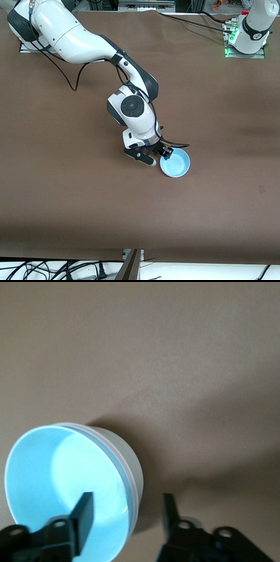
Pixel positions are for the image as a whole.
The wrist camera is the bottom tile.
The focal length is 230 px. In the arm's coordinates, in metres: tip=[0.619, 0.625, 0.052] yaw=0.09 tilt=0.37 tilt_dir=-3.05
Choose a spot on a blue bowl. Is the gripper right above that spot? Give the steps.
Blue bowl: pixel (60, 486)
Where the gripper would land: (129, 504)
Offset right in the image ≈ -0.093 m
Offset up in the image ≈ -0.014 m (measured in the arm's xy plane; from this camera angle, the point appears above the landing spot)
Image right, in the arm's axes = (cos(yaw), sin(yaw)) = (cos(0.09), sin(0.09)) = (0.996, 0.090)
Image up, in the arm's axes = (-sin(yaw), cos(yaw)) = (-0.090, 0.996)
Move = offset right × image right + offset up × image up = -0.093 × (0.996, 0.090) + (-0.014) × (-0.090, 0.996) = (-0.091, -0.022) m
New position = tip + move = (0.619, 0.625) + (-0.091, -0.022) = (0.528, 0.603) m
Distance to move = √((-0.091)² + (-0.022)²) = 0.094 m
Lined up (within 0.02 m)? 0.094 ≥ 0.02, so no
